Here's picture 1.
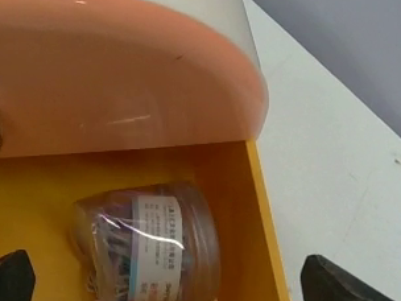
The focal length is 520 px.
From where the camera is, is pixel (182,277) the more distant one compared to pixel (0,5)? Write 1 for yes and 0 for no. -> 1
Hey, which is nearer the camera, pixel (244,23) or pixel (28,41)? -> pixel (28,41)
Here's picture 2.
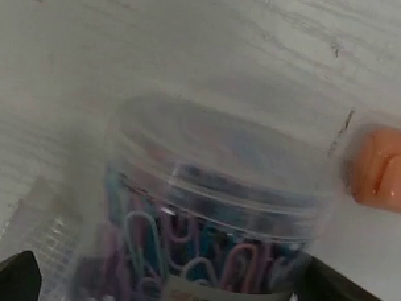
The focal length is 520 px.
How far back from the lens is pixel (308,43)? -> 152 mm
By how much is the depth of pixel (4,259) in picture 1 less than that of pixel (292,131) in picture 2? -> 24 mm
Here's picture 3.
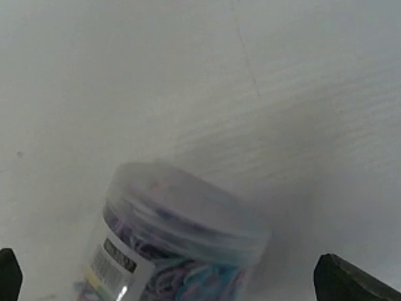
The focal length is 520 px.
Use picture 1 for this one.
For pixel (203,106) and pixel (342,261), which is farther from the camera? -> pixel (342,261)
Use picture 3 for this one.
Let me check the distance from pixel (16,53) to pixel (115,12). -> 48 mm
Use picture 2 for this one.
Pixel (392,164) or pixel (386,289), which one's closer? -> pixel (392,164)
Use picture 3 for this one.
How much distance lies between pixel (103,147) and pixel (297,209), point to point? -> 85 mm
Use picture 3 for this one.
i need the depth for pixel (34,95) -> 226 mm
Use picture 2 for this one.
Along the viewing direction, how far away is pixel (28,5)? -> 149 mm
